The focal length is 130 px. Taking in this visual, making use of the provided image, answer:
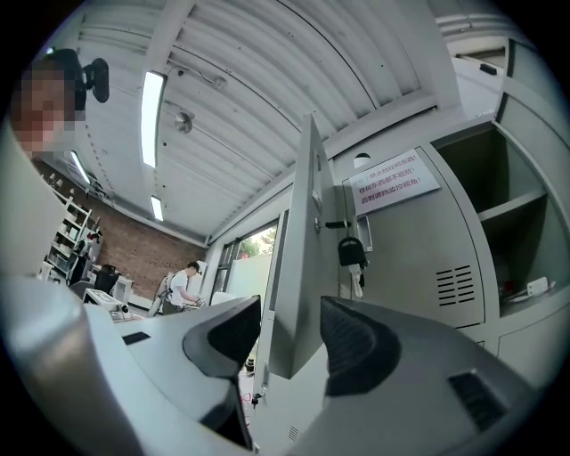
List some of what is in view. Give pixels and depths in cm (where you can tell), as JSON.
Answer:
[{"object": "key fob", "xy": [349, 252]}, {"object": "door", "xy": [302, 266], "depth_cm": 10.6}]

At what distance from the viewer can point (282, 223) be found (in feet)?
1.955

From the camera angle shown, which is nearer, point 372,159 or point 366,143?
point 372,159

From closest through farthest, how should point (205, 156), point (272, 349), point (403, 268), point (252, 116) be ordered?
point (272, 349) < point (403, 268) < point (252, 116) < point (205, 156)

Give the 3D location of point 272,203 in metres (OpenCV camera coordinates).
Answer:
(-0.226, -0.379, 1.860)

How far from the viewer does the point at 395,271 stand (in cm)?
21.9

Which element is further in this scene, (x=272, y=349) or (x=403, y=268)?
(x=403, y=268)

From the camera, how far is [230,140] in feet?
4.376

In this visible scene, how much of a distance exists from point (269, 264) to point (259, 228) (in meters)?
0.888

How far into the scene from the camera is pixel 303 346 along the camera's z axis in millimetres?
97

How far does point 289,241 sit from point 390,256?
0.247 meters

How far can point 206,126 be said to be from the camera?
45.94 inches

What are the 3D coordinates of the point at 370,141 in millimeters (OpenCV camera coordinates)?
(732, -800, 965)

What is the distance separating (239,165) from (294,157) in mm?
759

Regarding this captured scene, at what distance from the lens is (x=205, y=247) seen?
4136 mm

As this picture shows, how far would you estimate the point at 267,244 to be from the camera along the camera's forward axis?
219.9cm

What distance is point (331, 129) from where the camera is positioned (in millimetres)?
1132

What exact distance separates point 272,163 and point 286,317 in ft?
5.847
